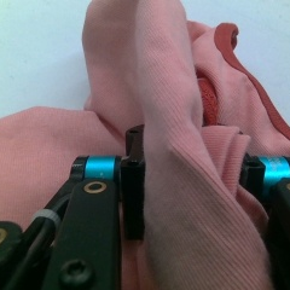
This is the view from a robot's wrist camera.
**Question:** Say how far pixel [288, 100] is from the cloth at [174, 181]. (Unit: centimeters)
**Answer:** 13.0 centimeters or so.

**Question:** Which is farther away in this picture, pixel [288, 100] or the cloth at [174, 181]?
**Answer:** I think pixel [288, 100].

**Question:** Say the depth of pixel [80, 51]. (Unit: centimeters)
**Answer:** Pixel [80, 51] sits about 18.8 centimeters away.

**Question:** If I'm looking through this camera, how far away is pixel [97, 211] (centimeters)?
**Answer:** I'd estimate 6.5 centimeters.

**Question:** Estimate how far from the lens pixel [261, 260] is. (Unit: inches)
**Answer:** Depth: 2.5 inches.

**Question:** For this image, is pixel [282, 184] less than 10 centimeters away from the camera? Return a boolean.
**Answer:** true

